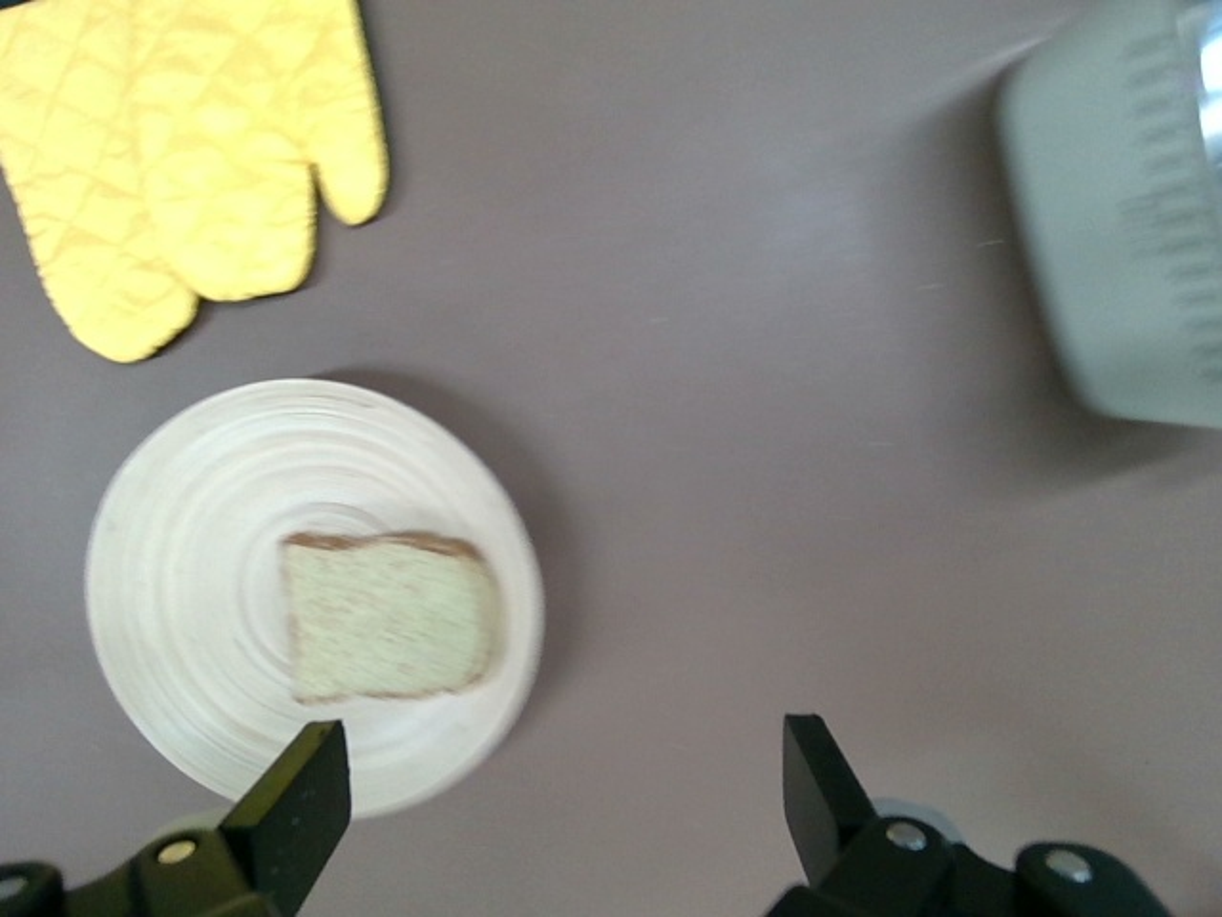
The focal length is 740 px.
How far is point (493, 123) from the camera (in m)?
0.48
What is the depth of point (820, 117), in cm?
47.2
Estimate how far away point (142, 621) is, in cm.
50.5
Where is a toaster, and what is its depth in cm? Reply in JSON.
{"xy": [1127, 230], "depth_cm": 39.0}
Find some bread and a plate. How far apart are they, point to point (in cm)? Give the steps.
Bread: at (392, 616), depth: about 49.1 cm
Plate: at (193, 574), depth: about 50.7 cm
Difference in the image plane: about 14.5 cm
Depth difference = 50.7 - 49.1 = 1.6 cm
Distance = sqrt(difference in the image plane^2 + depth difference^2) = sqrt(14.5^2 + 1.6^2) = 14.6 cm
